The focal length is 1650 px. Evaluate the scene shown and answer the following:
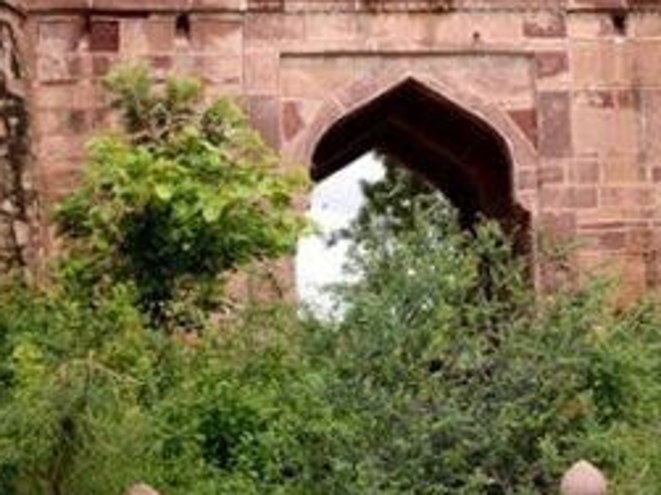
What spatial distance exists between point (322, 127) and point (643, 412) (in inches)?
278

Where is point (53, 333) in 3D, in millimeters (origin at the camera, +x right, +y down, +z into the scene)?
(-1047, 324, 6385)

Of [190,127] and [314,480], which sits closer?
[314,480]

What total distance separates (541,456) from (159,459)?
143 cm

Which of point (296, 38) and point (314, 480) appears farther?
point (296, 38)

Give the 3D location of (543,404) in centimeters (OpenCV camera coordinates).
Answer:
(83, 61, 641)

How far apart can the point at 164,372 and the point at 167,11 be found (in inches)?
271

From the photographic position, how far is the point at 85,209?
10765 mm

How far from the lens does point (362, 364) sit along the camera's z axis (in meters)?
6.50

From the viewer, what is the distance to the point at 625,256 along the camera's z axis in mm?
13940

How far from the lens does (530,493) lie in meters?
5.93

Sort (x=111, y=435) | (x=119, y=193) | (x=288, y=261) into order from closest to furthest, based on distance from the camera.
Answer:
(x=111, y=435) → (x=119, y=193) → (x=288, y=261)

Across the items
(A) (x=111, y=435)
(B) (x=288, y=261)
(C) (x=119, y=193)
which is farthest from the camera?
(B) (x=288, y=261)

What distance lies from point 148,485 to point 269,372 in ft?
6.01

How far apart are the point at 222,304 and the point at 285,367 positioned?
348 cm

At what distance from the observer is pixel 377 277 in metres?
6.88

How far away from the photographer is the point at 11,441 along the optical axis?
536 cm

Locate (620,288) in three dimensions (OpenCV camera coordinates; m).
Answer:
(2.45, 0.35, 13.84)

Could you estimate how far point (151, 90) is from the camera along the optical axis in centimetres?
1282

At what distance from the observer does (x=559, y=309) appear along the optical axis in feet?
22.5

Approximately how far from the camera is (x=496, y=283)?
722cm

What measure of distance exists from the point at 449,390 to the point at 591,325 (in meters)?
0.87
